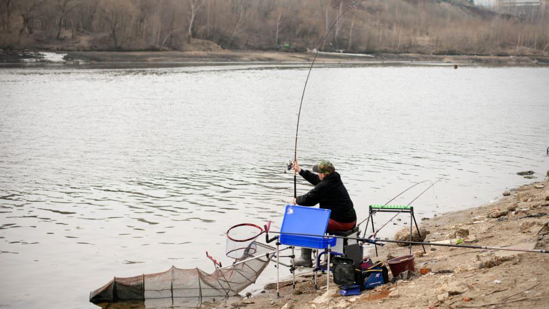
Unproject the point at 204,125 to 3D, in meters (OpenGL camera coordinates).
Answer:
(-2.80, 1.17, -23.58)

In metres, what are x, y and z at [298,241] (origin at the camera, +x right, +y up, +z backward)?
(0.24, -0.89, -5.99)

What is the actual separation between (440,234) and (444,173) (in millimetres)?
6232

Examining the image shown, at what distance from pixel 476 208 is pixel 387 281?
5547mm

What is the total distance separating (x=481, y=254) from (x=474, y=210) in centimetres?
458

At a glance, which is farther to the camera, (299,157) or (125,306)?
(299,157)

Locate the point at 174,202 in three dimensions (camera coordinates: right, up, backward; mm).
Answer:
(-1960, -941, -11547)

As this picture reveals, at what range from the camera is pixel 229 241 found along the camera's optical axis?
22.4ft

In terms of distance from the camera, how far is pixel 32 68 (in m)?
49.4

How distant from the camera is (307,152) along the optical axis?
17.7 metres

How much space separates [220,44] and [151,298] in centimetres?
7359

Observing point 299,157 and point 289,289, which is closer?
point 289,289

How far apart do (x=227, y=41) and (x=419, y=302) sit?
76.2 meters

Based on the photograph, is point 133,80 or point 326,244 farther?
point 133,80

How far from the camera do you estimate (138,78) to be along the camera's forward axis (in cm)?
4453

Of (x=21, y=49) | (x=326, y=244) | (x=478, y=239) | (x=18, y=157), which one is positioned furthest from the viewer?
(x=21, y=49)

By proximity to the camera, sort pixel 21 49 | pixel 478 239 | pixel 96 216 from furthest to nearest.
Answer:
pixel 21 49
pixel 96 216
pixel 478 239

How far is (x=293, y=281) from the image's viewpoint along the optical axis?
22.0ft

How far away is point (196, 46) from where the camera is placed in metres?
72.8

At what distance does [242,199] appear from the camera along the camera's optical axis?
462 inches

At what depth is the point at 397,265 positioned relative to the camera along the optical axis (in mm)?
6270

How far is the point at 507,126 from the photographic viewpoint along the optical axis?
2417 cm

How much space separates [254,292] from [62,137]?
47.6 ft
